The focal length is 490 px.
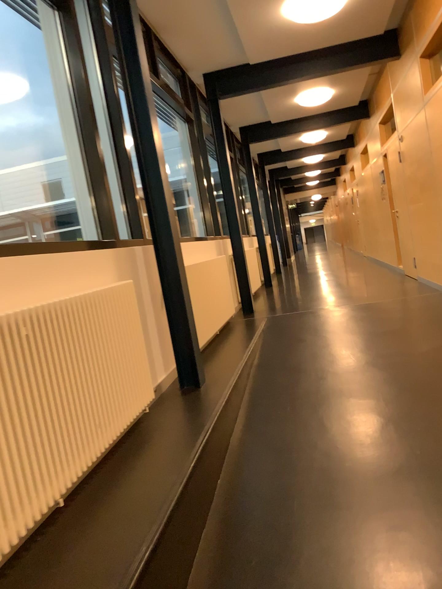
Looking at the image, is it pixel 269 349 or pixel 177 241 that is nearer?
pixel 177 241

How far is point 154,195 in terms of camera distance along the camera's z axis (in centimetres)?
338

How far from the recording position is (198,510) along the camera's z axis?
7.00 ft

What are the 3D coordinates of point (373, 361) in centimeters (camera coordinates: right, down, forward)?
(122, 58, 388)

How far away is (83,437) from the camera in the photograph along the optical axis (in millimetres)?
2123

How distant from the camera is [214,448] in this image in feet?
8.85

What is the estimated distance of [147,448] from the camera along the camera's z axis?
2480 mm

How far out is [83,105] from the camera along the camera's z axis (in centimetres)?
315

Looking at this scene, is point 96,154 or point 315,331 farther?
point 315,331

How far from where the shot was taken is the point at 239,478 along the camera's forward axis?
2592 mm

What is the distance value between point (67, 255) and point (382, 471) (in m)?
1.88

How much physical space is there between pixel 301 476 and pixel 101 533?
3.69 ft

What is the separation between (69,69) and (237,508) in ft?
8.93

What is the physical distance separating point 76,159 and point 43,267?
1169 millimetres

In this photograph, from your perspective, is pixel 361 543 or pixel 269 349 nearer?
pixel 361 543

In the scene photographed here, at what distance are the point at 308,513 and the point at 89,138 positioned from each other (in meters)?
2.56

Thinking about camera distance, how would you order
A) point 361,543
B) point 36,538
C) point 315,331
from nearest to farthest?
point 36,538 → point 361,543 → point 315,331

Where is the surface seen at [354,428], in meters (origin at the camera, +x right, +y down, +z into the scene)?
(0.79, 0.83, 2.88)

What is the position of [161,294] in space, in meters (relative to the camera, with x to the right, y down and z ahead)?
(-0.42, 0.05, 3.51)

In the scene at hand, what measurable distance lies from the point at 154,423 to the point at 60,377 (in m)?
0.97

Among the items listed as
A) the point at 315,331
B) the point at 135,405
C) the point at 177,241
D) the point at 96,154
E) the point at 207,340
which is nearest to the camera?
the point at 135,405

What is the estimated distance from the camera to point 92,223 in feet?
10.6

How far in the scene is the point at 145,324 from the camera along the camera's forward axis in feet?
11.2
